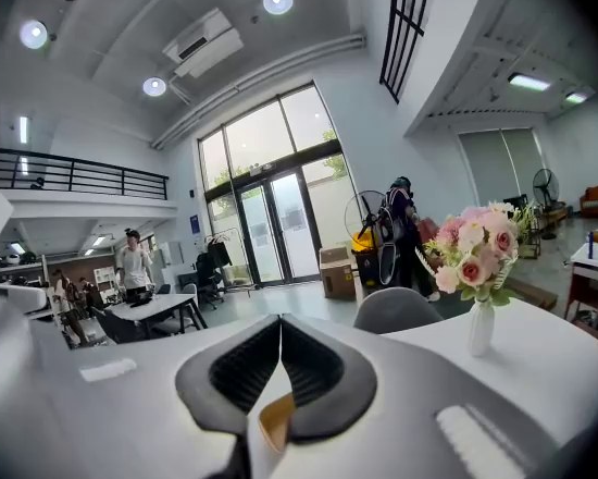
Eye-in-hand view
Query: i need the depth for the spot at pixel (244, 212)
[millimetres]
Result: approx. 3666 millimetres
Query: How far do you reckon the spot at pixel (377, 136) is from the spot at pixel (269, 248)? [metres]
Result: approx. 3.168 metres
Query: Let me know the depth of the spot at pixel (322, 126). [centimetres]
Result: approx. 310.3 centimetres
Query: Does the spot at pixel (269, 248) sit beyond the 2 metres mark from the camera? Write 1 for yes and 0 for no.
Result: 1
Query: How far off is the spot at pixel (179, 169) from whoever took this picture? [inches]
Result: approx. 143.4 inches
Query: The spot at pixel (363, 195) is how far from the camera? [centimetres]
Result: approx. 217.3 centimetres
